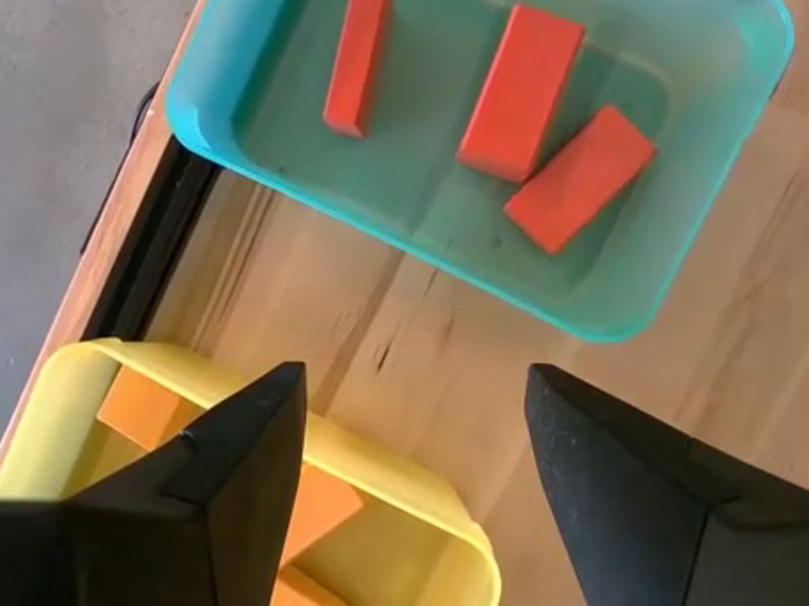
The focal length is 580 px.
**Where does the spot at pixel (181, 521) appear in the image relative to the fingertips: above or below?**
below

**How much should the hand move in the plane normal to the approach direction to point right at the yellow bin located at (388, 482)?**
0.5 centimetres left, 8.9 centimetres down

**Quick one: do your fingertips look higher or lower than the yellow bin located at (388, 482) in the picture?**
higher

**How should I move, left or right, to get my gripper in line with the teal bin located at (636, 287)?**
right

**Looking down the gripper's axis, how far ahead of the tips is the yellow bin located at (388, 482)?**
8.6 centimetres

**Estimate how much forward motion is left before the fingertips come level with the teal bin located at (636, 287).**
10.1 centimetres

